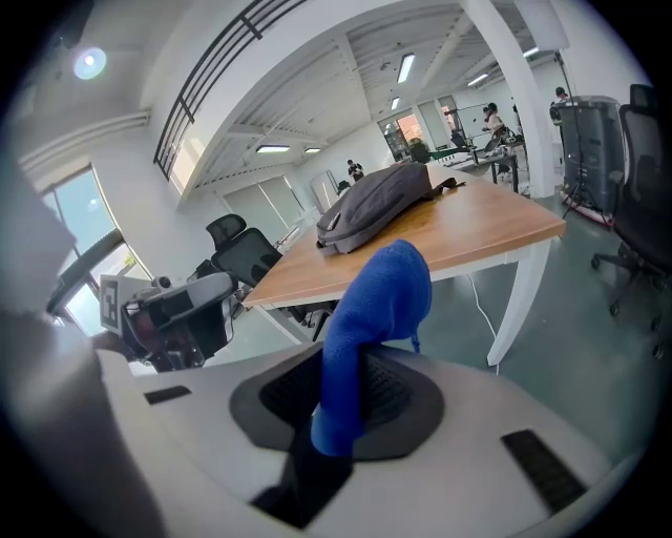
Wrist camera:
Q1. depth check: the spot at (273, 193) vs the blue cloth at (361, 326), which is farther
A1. the spot at (273, 193)

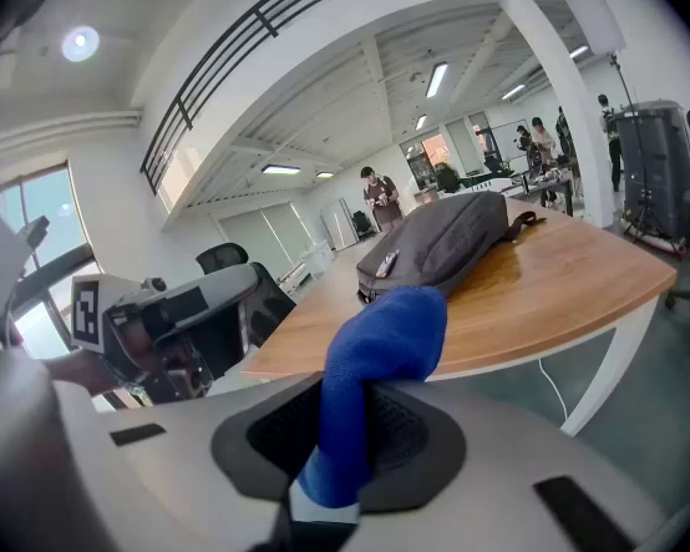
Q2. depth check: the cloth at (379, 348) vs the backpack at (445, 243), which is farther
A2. the backpack

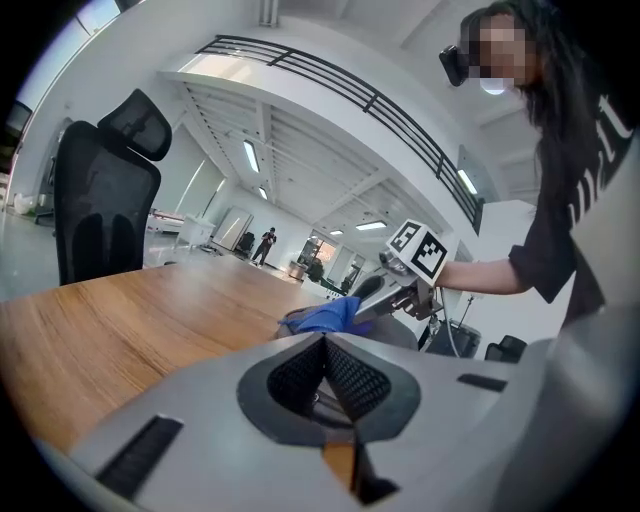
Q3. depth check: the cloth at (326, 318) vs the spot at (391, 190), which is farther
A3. the spot at (391, 190)

